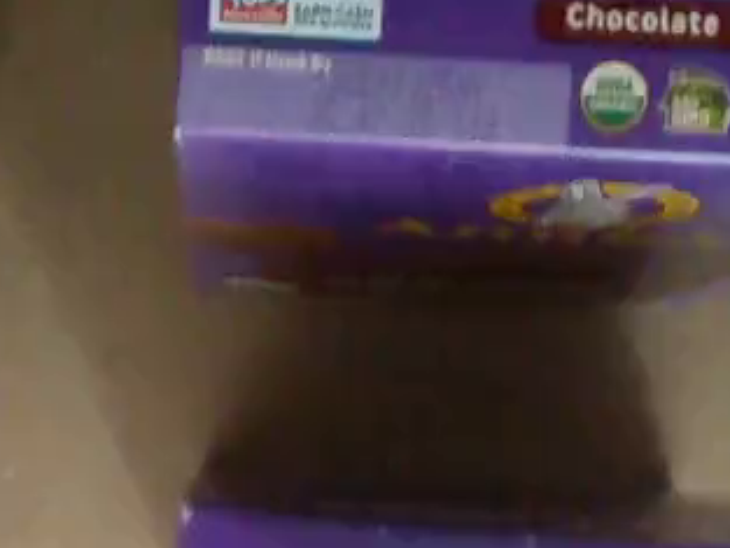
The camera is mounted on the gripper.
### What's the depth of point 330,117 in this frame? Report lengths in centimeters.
20.3

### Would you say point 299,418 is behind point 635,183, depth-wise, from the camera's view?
yes

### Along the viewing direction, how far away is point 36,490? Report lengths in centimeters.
38.8

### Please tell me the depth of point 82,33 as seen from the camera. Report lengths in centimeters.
40.2

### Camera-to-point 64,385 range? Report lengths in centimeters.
39.2

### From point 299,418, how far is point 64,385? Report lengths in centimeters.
6.7

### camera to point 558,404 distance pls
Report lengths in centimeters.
40.6

